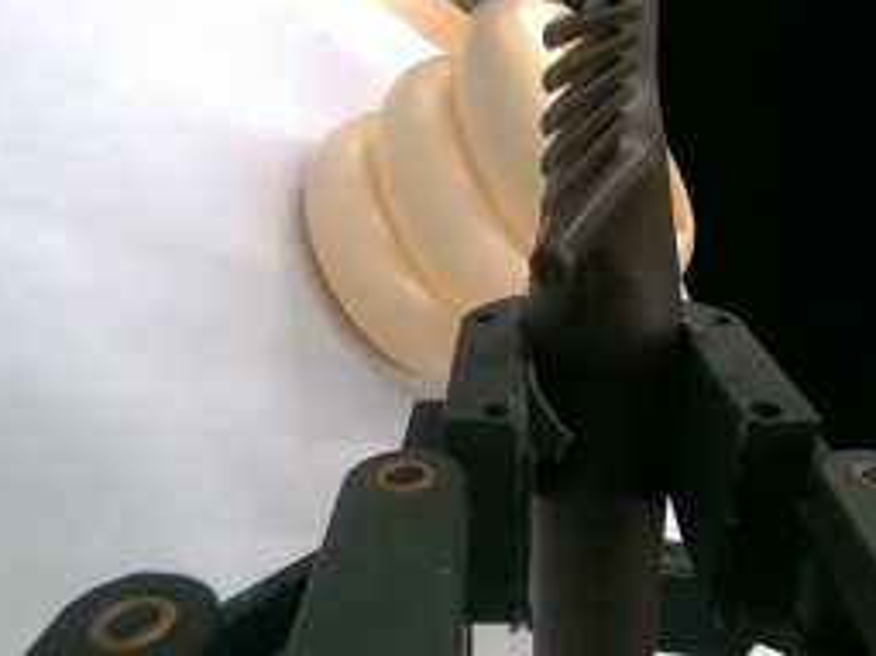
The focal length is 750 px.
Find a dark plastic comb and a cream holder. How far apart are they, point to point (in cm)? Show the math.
Dark plastic comb: at (602, 307), depth ≈ 9.2 cm
Cream holder: at (424, 180), depth ≈ 21.2 cm
Offset in the image plane ≈ 5.7 cm
Depth offset = 21.2 - 9.2 = 12.0 cm
Straight-line distance = √(offset in the image plane² + depth offset²) = √(5.7² + 12.0²) = 13.3 cm
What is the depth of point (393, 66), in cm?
34.8
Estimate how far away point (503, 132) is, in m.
0.201
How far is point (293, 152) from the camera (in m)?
0.257
